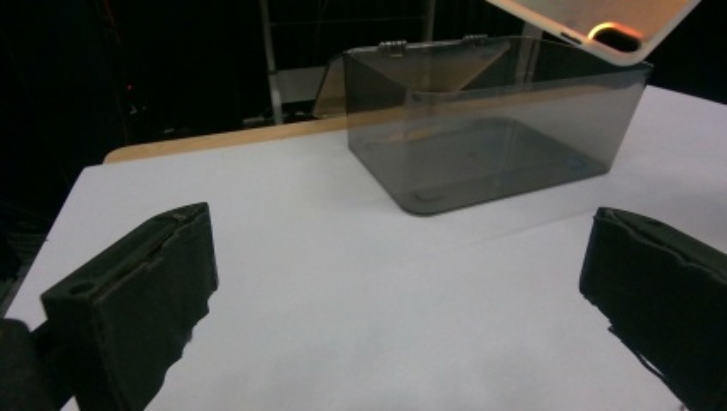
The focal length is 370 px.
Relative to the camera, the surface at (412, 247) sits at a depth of 26.2 cm.
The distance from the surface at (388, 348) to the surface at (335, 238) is 9.8 cm.
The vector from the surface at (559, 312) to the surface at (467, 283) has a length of 5.4 cm.
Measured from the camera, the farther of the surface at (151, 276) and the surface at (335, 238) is the surface at (335, 238).
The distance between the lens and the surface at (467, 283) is 23.3 cm.
